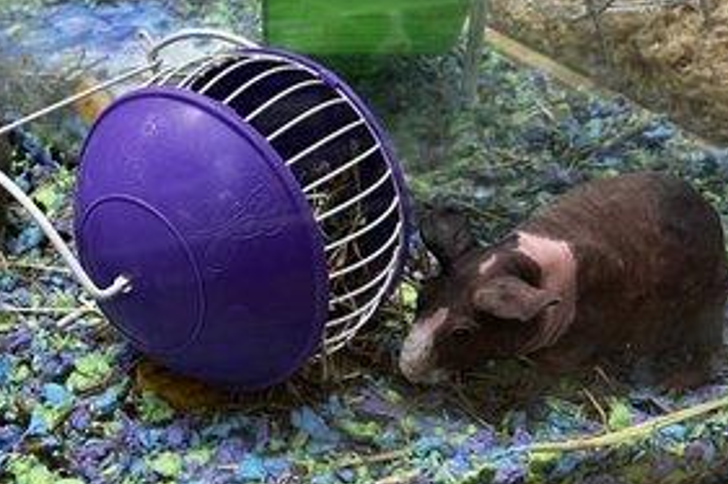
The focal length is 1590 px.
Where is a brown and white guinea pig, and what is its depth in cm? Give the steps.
Position in the image: (579, 286)
Edge pixels: (418, 311), (726, 262)
Size in the image = √((726 − 418)² + (311 − 262)²) = 312 px
Actual size ≈ 17.1 cm
Distance from the camera = focal length × actual size / size in the image = 1590 × 17.1 / 312 = 87.1 cm
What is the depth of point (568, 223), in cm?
88.5
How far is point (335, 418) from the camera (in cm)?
85.9
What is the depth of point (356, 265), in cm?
84.1
